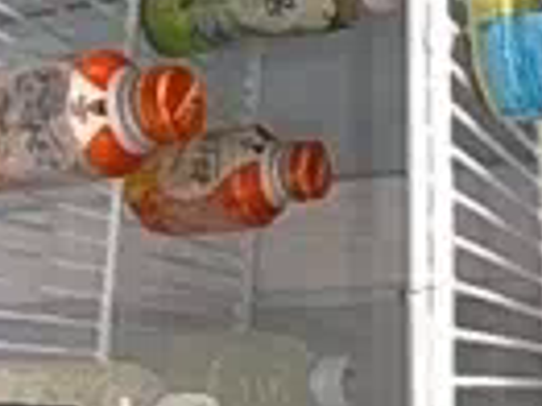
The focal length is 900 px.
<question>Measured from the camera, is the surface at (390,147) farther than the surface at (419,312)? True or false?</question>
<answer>true</answer>
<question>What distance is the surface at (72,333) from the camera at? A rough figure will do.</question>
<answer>It's roughly 610 millimeters from the lens.</answer>
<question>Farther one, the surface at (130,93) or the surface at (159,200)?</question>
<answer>The surface at (159,200) is more distant.</answer>
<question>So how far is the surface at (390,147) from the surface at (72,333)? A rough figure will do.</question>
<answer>The distance is about 266 millimeters.</answer>
